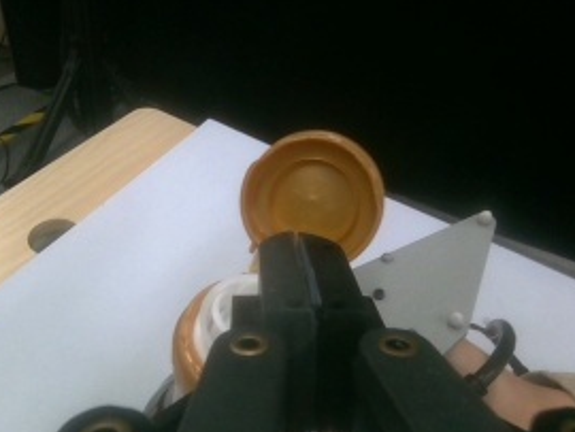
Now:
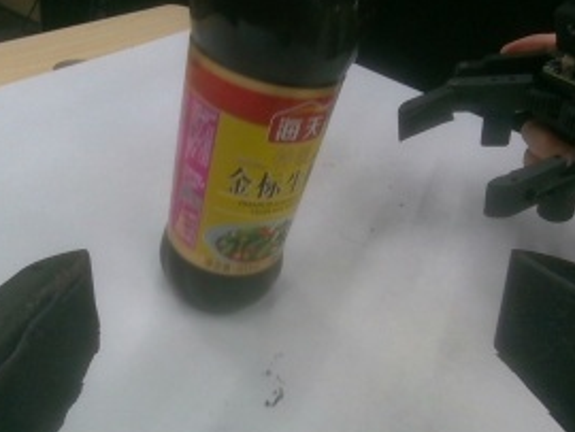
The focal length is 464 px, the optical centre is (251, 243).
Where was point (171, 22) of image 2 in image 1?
[141, 137]
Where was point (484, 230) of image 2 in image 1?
hidden
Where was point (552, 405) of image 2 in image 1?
on the gripper
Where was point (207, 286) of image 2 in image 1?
out of view
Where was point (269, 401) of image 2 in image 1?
out of view
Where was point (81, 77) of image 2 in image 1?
[57, 264]
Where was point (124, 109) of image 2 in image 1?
[101, 303]
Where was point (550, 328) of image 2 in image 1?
on the gripper
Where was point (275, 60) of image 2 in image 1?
out of view
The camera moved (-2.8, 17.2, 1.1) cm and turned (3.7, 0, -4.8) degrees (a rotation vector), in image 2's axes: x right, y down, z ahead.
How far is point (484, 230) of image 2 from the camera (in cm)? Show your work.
In image 1: hidden, so can't triangulate
Depth by eye ≈ 35.6 cm
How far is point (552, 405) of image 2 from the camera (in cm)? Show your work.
In image 1: it moves with the camera, so can't triangulate
Depth by eye ≈ 8.0 cm
